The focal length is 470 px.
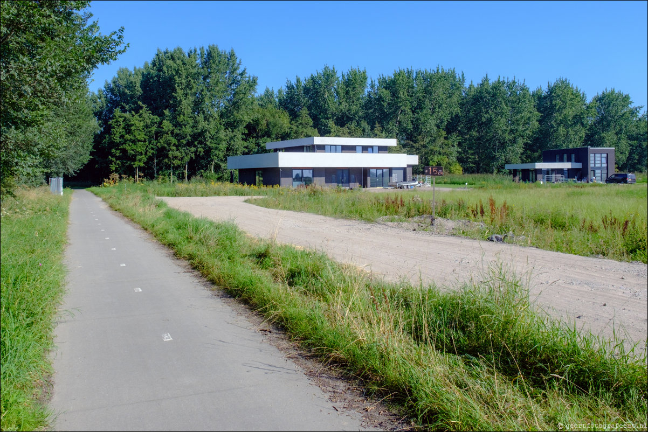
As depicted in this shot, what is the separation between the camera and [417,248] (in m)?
12.3

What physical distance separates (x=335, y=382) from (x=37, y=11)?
1241 centimetres

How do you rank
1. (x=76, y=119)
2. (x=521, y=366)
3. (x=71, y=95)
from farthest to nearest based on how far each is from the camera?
(x=76, y=119), (x=71, y=95), (x=521, y=366)

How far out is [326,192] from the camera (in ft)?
104

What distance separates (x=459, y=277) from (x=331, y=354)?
4.65 m

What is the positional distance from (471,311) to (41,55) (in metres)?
12.9

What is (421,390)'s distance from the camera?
371cm

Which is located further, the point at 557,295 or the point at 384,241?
the point at 384,241

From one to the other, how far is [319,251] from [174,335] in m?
5.37

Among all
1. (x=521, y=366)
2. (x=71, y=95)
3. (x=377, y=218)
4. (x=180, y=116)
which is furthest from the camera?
(x=180, y=116)

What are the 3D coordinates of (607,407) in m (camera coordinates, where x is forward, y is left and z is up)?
(3.62, -2.19, -1.48)

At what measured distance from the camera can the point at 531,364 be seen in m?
4.43

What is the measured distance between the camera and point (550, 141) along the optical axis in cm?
5934

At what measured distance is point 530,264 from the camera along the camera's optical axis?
32.5ft

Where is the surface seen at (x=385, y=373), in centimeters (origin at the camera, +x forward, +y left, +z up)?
(415, -54, -139)

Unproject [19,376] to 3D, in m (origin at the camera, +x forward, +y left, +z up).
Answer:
(3.88, 2.52, -1.33)

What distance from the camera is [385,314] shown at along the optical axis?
17.4ft

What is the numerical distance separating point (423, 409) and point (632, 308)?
4.94m

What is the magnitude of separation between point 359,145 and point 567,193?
4043 cm

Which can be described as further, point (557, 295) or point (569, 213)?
point (569, 213)

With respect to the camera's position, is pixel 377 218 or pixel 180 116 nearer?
pixel 377 218

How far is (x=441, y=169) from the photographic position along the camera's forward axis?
1844 centimetres

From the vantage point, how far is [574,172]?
27203 mm
